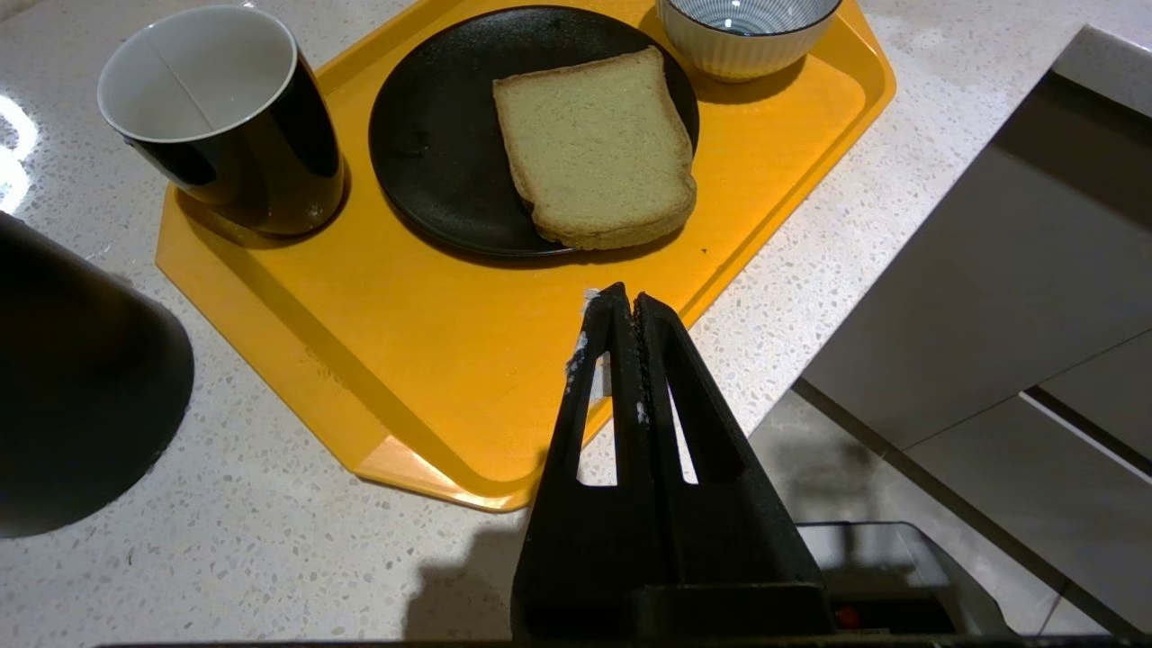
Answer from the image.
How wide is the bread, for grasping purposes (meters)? about 0.105 metres
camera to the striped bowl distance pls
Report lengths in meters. about 0.338 metres
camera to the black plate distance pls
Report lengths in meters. about 0.365 metres
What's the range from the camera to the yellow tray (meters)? about 0.318 metres
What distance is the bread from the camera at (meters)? about 0.347 metres
